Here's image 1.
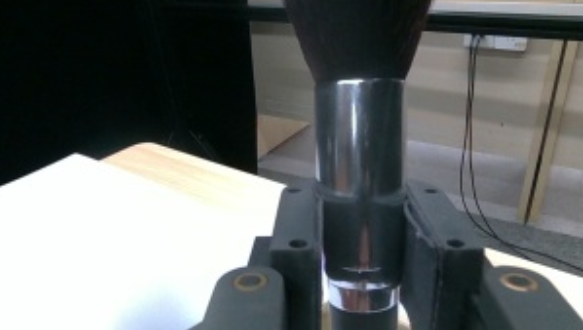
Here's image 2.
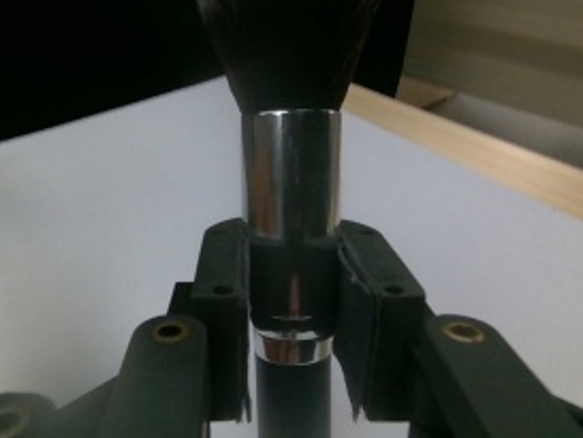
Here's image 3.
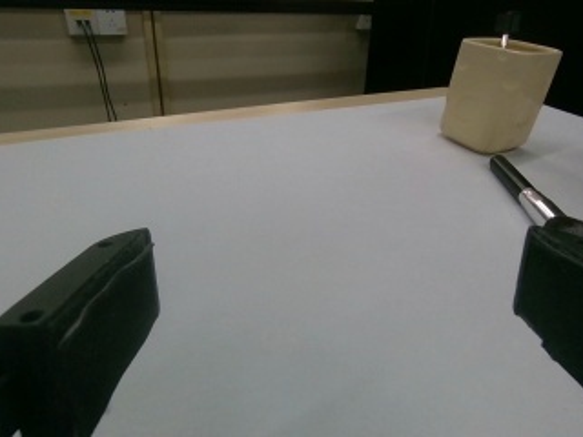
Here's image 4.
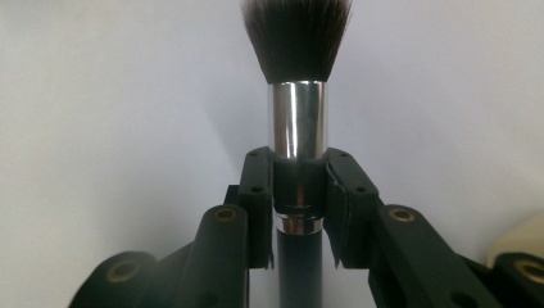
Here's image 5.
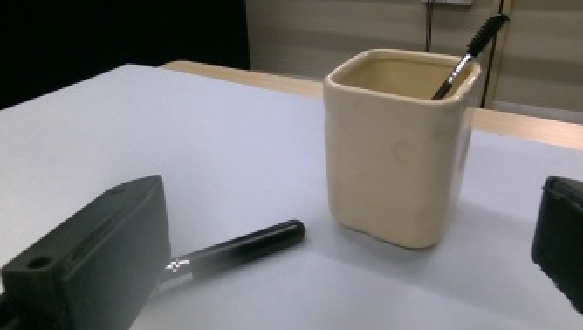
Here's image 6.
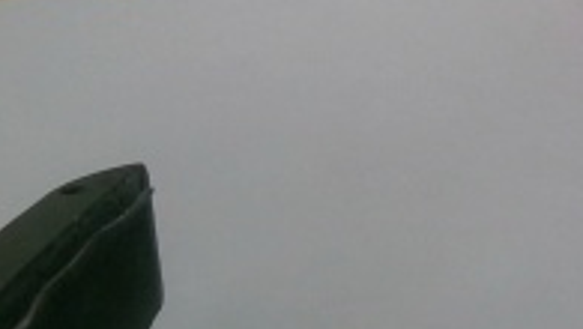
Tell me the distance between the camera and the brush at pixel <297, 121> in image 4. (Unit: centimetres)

8.8 centimetres

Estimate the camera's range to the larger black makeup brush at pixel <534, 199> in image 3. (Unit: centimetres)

32.4 centimetres

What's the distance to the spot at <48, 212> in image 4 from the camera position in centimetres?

15.9 centimetres

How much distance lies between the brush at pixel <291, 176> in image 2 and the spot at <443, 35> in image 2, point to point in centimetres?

168.3 centimetres

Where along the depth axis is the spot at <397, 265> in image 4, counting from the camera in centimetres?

5.7 centimetres

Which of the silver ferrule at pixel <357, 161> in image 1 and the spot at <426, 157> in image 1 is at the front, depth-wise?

the silver ferrule at pixel <357, 161> in image 1

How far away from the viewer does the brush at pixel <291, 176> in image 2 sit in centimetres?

8.8 centimetres

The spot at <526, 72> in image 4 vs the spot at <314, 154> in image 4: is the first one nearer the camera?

no

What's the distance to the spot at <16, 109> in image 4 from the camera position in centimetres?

18.5 centimetres

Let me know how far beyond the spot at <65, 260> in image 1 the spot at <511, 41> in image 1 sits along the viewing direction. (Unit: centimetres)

77.4 centimetres

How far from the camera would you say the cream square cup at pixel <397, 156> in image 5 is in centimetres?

20.9 centimetres

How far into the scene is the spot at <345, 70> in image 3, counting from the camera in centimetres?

184.4 centimetres

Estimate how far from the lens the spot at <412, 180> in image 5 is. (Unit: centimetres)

21.1 centimetres

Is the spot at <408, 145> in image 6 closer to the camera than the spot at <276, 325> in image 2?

no

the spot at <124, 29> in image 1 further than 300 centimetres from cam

no

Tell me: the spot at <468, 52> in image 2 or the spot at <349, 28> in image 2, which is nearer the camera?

the spot at <349, 28> in image 2

